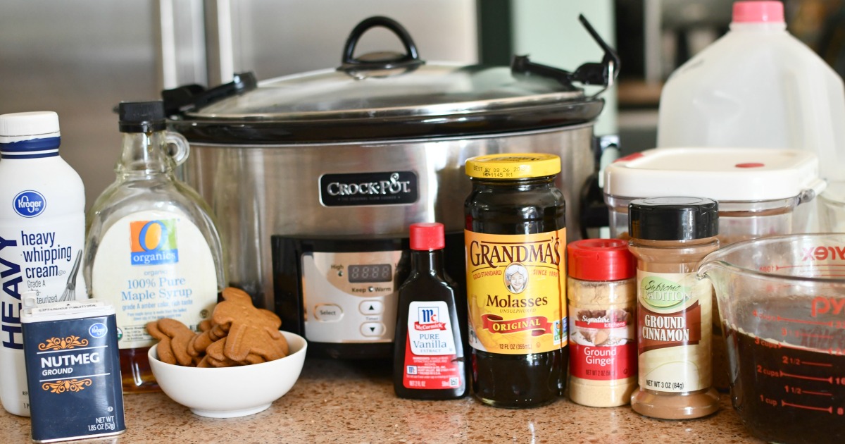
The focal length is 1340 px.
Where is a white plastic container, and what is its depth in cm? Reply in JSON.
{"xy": [724, 182], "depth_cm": 87.5}
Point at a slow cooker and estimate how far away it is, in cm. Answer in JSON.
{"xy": [369, 173], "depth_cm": 93.2}
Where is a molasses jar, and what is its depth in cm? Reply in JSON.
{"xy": [515, 280], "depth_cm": 87.3}
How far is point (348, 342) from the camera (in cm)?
94.5
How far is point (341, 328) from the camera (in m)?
0.943
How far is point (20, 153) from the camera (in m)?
0.877
